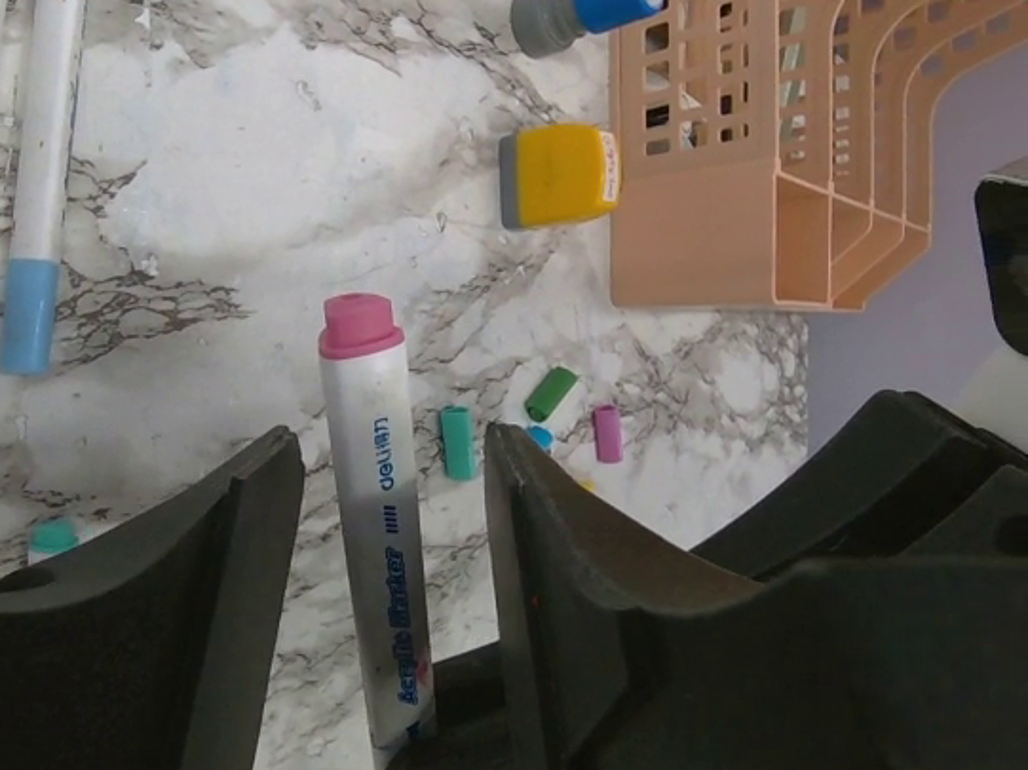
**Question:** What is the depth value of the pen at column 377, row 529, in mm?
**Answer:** 121 mm from the camera.

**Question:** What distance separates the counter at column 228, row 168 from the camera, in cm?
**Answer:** The camera is 24.6 cm from the counter at column 228, row 168.

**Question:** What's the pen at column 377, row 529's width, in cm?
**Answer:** 1.3 cm, roughly.

